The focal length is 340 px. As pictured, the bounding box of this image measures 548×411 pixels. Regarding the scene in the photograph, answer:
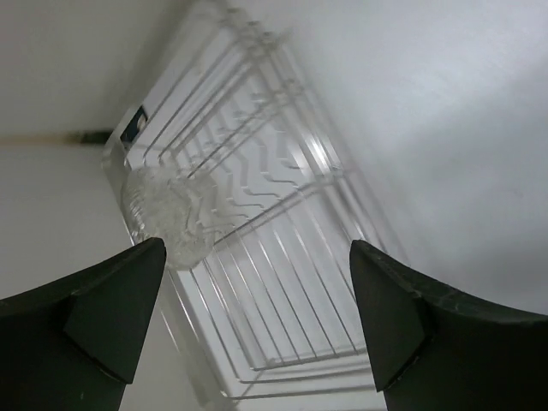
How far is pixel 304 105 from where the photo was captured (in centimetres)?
38.8

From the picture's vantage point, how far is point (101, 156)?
0.67 meters

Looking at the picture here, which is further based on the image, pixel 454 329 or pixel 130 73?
pixel 130 73

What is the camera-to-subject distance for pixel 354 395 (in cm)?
41.3

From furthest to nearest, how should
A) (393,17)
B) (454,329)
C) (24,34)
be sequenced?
(24,34), (393,17), (454,329)

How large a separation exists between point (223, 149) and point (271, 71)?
0.425ft

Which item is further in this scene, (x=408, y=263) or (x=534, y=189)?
(x=408, y=263)

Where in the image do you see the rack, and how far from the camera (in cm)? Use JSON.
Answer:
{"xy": [291, 274], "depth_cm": 44.3}

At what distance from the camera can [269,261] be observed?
0.46 meters

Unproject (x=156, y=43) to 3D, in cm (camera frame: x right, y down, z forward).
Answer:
(-17.3, -25.7, 51.7)

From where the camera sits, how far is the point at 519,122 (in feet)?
0.88

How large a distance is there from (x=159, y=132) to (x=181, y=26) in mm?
169

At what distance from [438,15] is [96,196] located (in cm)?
59.5

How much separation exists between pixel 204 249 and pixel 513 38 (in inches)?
15.81

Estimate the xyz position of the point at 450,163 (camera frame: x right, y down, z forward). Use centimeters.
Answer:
(16.7, -4.1, 30.4)

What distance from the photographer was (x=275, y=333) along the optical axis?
481mm

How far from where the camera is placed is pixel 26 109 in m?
0.53

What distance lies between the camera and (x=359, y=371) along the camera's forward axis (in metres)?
0.40
